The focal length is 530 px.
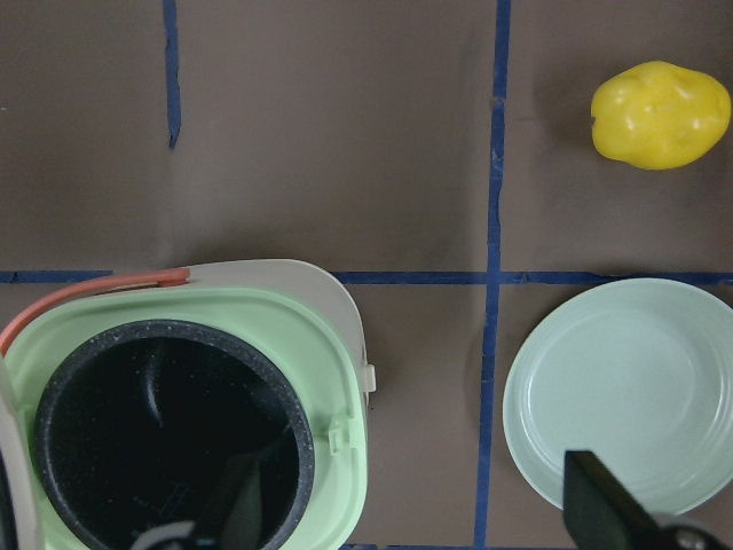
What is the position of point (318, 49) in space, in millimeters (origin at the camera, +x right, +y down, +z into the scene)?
(-40, -165, 393)

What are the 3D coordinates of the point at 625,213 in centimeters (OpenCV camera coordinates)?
(19.3, -4.4, 40.5)

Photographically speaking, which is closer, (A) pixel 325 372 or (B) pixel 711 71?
(A) pixel 325 372

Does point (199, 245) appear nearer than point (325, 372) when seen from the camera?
No

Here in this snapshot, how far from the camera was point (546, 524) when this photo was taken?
451 mm

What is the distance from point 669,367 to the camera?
417 mm

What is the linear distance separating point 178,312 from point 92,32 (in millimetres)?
276

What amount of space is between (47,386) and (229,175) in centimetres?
20.9

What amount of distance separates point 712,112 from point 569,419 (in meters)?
0.25

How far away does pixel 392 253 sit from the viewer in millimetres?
417

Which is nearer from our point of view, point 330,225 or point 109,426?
point 109,426

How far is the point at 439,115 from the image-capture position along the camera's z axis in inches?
15.67

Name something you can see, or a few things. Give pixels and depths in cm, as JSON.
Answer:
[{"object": "dark inner pot", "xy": [172, 435], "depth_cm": 36.9}]

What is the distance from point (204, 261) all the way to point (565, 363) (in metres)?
0.30

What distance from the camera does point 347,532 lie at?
0.884 feet

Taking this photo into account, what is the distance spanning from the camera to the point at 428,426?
0.44 m

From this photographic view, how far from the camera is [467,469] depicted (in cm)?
44.5

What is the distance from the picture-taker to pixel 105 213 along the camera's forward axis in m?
0.42
